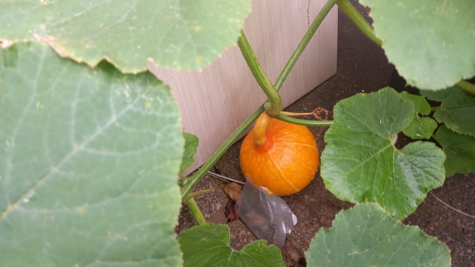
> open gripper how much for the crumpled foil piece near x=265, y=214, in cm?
9.5 centimetres.
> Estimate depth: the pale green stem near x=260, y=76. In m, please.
0.736 metres.
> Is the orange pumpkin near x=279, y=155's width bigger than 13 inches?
No.
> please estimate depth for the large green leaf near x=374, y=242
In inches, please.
25.5 inches.
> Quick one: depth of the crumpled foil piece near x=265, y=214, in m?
1.043 metres.
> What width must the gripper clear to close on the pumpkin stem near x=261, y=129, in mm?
24 millimetres.
